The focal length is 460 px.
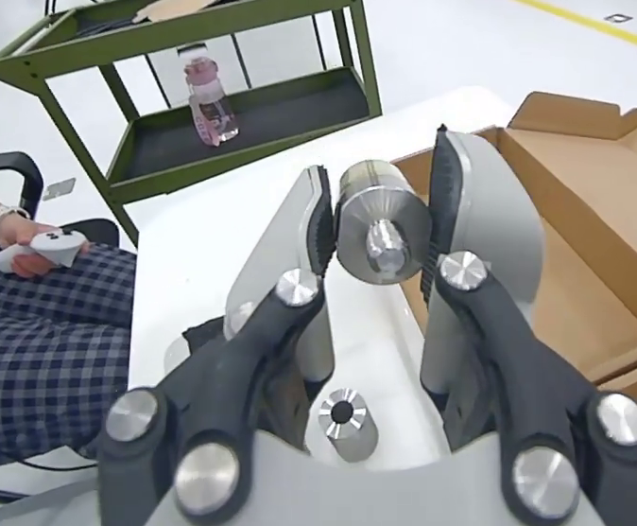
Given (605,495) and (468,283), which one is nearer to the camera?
(605,495)

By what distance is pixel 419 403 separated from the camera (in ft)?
1.36

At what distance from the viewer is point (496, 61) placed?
194.2 centimetres

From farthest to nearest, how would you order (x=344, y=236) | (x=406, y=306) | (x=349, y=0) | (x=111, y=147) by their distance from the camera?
(x=111, y=147) → (x=349, y=0) → (x=406, y=306) → (x=344, y=236)

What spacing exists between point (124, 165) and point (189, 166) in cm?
22.2

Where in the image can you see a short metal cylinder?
[381,241]

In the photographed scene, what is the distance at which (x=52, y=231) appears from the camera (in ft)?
2.40

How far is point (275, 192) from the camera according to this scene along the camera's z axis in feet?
2.20

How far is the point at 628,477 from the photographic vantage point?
6.3 centimetres

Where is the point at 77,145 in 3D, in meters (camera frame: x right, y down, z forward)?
(-0.495, -0.242, 0.965)

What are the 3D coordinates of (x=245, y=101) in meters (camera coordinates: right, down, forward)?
(-0.221, -0.452, 1.260)

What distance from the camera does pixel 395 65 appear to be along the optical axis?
216.5 centimetres

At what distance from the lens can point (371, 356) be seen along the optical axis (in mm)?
455

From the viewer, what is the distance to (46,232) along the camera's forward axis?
0.72 metres

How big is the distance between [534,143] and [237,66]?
178.7 centimetres

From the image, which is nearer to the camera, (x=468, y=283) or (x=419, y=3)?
(x=468, y=283)

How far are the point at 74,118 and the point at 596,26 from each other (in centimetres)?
286.2

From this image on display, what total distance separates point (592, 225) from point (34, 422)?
2.172 feet
